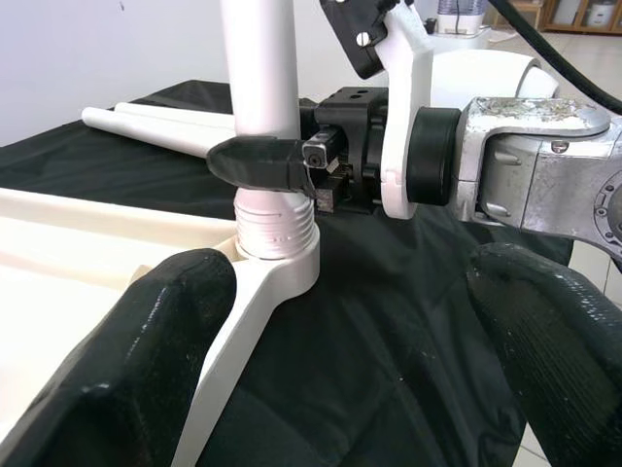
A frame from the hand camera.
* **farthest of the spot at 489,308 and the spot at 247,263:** the spot at 247,263
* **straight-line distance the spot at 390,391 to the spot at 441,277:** 3.6 in
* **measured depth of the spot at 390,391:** 7.7 in
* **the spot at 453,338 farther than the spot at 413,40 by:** 2.2 in
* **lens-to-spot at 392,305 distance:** 9.4 in
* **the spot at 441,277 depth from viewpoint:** 10.1 in
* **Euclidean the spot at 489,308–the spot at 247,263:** 6.7 in
